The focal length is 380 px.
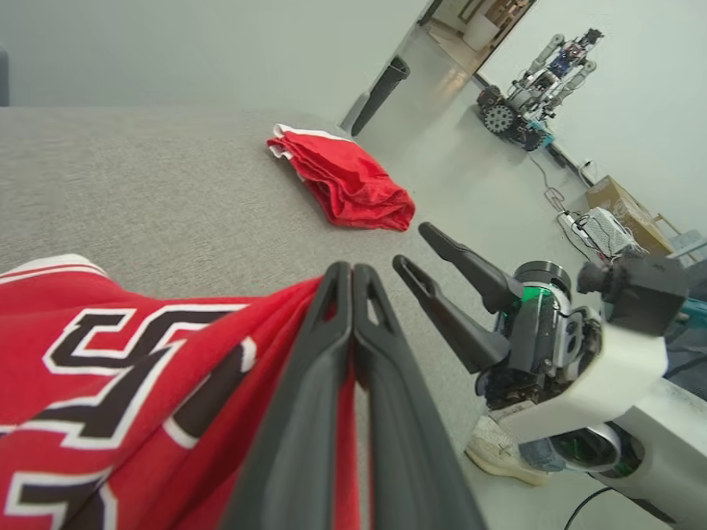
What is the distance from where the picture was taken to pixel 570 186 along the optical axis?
313.4 centimetres

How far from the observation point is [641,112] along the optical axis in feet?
9.953

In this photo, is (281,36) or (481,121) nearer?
(281,36)

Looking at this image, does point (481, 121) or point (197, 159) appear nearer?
point (197, 159)

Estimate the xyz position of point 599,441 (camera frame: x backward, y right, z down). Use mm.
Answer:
(-205, 132, 95)

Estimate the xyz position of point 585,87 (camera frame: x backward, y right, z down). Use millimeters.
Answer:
(-3179, 1956, -1496)

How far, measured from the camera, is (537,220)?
237.8 centimetres

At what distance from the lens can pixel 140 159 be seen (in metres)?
0.322

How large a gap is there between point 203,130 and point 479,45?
418.8cm

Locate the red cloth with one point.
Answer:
(75, 377)

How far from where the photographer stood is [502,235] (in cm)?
192.1

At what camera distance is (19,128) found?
0.274 metres

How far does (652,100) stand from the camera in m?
2.977

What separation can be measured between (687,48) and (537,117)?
4.032 ft

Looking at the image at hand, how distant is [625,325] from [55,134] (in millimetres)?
411

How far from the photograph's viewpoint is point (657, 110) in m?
2.979

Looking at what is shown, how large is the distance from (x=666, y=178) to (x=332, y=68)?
3364 millimetres

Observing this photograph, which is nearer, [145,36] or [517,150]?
[145,36]
